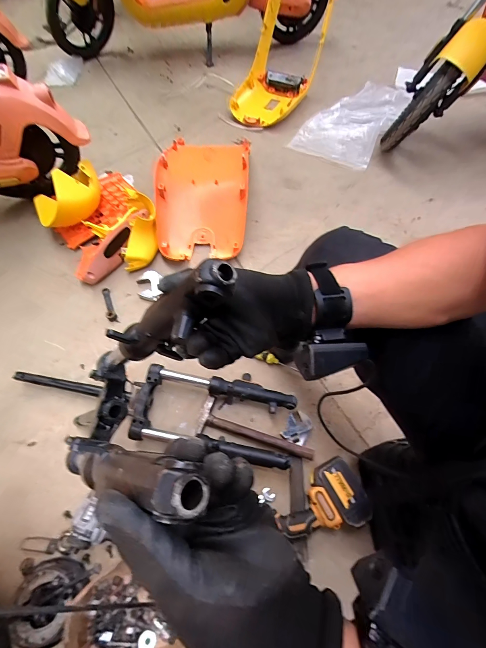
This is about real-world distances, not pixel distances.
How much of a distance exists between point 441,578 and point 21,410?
0.880 m

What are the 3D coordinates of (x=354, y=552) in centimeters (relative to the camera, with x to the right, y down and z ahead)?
(22.3, 45.7, 59.5)

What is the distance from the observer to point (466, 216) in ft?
3.727

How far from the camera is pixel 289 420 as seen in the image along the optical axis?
0.726m

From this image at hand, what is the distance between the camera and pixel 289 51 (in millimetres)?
2117

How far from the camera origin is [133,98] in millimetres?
1511

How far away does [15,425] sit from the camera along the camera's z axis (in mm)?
727

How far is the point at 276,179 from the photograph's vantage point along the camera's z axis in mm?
1198

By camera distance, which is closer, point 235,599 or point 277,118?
point 235,599

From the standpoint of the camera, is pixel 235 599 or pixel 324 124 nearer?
pixel 235 599

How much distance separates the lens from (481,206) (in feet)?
3.740

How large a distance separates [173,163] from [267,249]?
0.465 meters

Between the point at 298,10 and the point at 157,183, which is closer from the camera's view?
the point at 157,183

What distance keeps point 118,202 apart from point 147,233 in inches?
12.40

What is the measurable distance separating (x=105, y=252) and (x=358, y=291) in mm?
840

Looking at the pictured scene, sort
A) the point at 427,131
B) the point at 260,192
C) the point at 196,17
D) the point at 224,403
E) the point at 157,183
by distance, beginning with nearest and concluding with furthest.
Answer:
1. the point at 224,403
2. the point at 157,183
3. the point at 260,192
4. the point at 427,131
5. the point at 196,17

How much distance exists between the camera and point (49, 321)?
87.2cm

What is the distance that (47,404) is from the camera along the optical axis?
75.5cm

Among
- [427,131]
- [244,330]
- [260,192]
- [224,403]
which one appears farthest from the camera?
[427,131]

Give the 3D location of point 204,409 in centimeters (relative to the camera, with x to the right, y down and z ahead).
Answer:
(-9.4, 20.7, 72.5)

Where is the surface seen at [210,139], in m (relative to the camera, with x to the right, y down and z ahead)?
(-0.154, -0.890, 1.435)

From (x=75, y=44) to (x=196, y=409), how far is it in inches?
88.75

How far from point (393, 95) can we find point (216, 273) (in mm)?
1870
